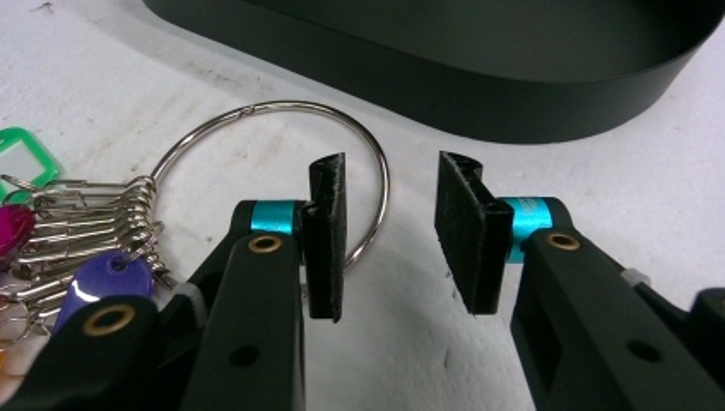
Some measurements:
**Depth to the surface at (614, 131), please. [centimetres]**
About 13.9 centimetres from the camera.

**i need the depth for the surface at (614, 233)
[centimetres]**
It's about 11.8 centimetres away.

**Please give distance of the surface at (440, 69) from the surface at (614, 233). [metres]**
Around 0.077 metres.

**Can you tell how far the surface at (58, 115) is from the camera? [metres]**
Depth: 0.162 metres.

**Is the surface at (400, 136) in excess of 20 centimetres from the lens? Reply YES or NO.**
NO

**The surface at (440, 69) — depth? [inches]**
I'd say 4.8 inches.

